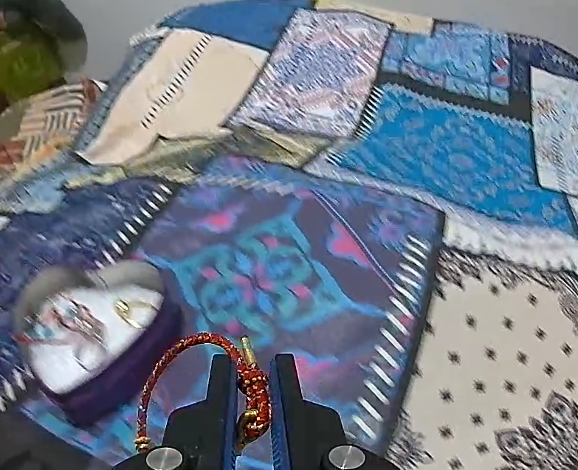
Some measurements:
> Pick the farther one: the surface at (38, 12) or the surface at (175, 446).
the surface at (38, 12)
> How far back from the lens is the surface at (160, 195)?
~35.7 cm
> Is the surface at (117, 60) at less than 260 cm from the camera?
yes
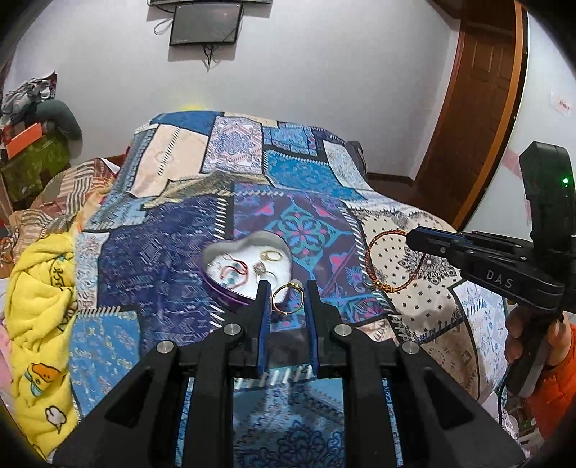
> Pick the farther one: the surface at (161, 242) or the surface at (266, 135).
the surface at (266, 135)
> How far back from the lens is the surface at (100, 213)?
~29.4 cm
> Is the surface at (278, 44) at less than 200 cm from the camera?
yes
